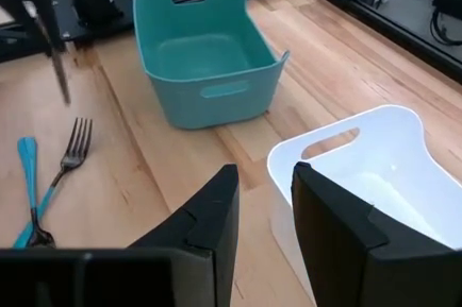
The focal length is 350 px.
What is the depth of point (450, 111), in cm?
40.0
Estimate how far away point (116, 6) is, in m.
0.51
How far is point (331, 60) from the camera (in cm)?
47.2
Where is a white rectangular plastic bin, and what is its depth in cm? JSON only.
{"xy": [383, 167], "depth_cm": 32.1}
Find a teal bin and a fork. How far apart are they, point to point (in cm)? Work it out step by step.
Teal bin: pixel (201, 62), depth ~ 46.2 cm
Fork: pixel (73, 158), depth ~ 34.2 cm
Gap in the image plane ~ 16.3 cm
Depth gap = 46.2 - 34.2 = 12.0 cm
Total distance = sqrt(gap in the image plane**2 + depth gap**2) = sqrt(16.3**2 + 12.0**2) = 20.2 cm
